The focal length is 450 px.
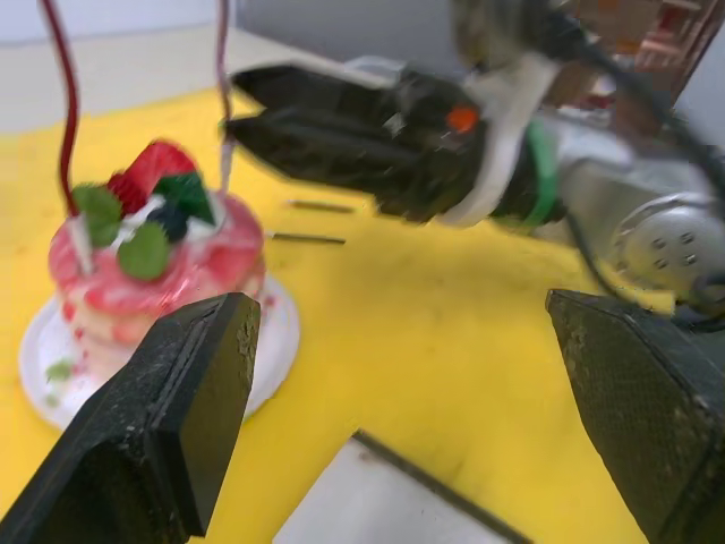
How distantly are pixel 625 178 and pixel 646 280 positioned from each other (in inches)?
2.40

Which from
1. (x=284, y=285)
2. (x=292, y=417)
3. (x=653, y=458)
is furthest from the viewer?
(x=284, y=285)

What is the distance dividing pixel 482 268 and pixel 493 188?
12.7 cm

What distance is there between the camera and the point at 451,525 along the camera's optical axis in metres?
0.171

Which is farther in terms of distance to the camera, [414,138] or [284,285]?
[284,285]

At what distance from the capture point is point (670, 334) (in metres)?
0.071

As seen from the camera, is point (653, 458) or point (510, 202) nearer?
point (653, 458)

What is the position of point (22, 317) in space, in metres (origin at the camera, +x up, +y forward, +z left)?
(-0.026, 0.222, 0.166)

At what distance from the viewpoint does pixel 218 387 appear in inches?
2.79

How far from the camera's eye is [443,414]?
21.5 centimetres

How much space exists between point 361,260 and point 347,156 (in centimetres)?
12.9

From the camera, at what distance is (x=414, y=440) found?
7.97 inches

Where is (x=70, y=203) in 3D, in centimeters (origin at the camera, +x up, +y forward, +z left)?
(2.1, 14.9, 9.5)

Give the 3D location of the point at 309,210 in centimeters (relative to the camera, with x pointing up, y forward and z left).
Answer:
(4.2, 33.8, 3.5)

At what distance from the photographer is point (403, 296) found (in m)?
0.278

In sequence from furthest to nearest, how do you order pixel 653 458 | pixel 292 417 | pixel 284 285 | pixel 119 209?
1. pixel 284 285
2. pixel 292 417
3. pixel 119 209
4. pixel 653 458

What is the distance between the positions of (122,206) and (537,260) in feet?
0.905

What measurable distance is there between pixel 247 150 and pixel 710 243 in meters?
0.217

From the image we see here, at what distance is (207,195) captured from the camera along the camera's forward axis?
180mm

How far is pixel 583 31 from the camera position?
0.147 metres

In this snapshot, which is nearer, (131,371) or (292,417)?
(131,371)

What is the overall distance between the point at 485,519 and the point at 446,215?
5.12 inches

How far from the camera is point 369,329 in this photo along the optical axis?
25.2cm
